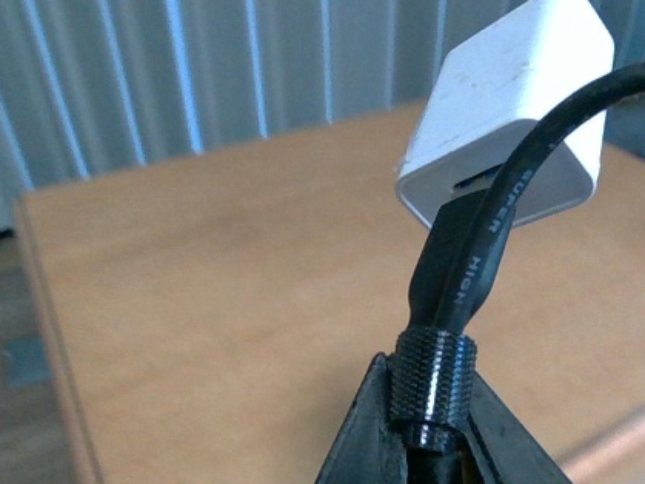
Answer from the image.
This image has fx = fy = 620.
(1) At what distance from the camera does point (8, 136) appear? Roughly is fine.
Solution: 1260 millimetres
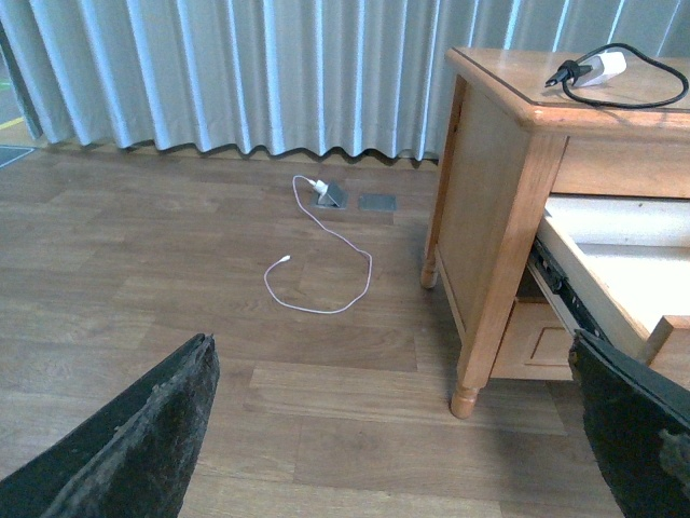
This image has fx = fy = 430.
(2) At what distance from the camera does point (153, 101) appear? Roughly is fine.
Solution: 1601 millimetres
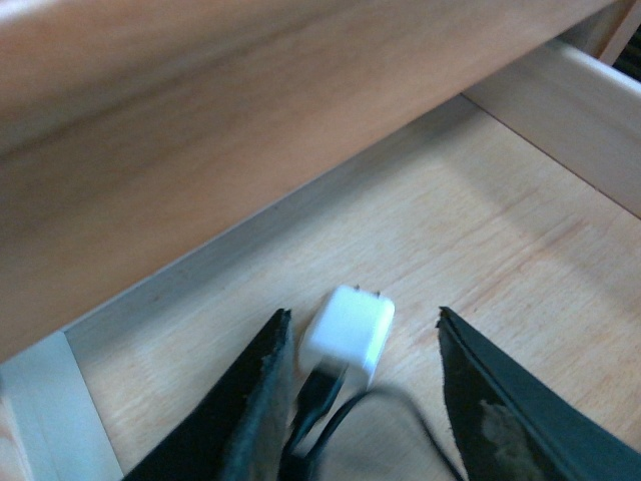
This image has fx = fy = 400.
(3) At what distance from the camera does point (621, 414) appear? Roughly is fine.
Solution: 208 millimetres
